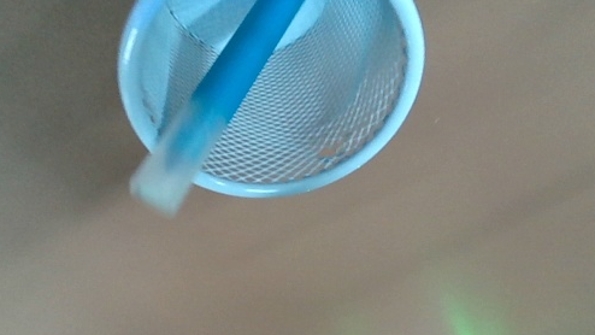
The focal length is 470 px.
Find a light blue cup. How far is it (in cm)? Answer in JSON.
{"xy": [331, 94], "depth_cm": 19.3}
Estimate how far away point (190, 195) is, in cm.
29.8
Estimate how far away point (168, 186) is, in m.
0.13
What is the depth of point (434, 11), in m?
0.23
